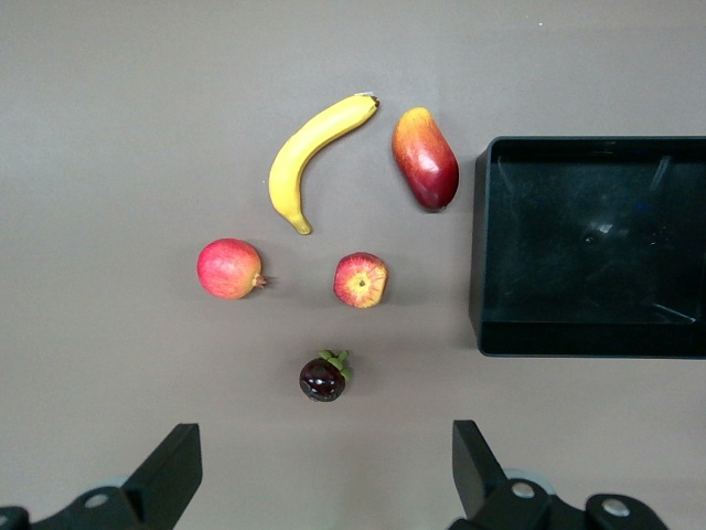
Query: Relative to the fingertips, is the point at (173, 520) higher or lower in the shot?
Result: Lower.
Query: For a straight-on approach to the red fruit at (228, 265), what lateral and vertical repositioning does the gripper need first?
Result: 14.3 centimeters to the left; 3.7 centimeters up.
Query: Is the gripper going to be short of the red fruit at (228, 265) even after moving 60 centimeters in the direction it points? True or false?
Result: False.
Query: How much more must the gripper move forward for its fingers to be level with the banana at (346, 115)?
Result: 36.3 centimeters.
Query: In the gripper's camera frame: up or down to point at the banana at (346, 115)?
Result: Up.
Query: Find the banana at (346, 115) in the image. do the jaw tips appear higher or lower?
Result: Lower.
